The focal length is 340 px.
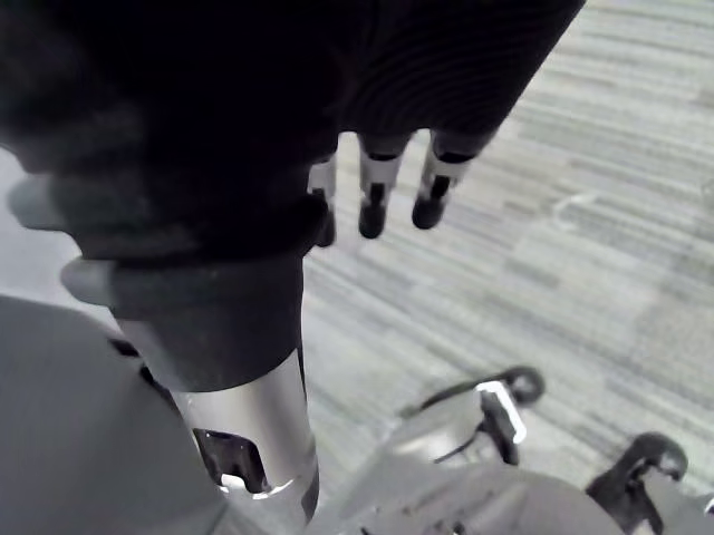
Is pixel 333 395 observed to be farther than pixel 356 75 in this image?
Yes

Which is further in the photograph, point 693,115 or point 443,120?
point 693,115

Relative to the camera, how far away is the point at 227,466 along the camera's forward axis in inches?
3.20

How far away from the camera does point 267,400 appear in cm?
7.5

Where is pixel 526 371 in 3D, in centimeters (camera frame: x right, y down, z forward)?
(26.6, 13.7, 50.4)

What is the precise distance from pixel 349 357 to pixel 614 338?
0.402 m

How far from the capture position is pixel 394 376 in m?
0.576

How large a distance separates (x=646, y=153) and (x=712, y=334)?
28.1 cm

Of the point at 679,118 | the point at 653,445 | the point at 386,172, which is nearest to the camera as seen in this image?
the point at 386,172

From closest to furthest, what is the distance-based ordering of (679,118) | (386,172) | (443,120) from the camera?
(443,120) < (386,172) < (679,118)

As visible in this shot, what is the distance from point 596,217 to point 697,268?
14.1cm

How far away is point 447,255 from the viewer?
59.3 cm

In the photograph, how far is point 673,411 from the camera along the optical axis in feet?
1.414

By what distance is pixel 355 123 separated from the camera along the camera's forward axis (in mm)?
75

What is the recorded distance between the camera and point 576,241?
0.522 m

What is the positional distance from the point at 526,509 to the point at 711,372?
1.545 ft

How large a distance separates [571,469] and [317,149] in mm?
578

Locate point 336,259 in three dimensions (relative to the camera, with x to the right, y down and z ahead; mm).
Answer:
(-22, -42, 678)

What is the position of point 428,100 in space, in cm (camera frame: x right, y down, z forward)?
(1.7, -3.7, 7.0)

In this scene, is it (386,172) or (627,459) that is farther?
(627,459)

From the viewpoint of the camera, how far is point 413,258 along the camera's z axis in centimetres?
61.6

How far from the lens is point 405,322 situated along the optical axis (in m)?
0.592

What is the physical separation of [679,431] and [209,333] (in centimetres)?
60.7
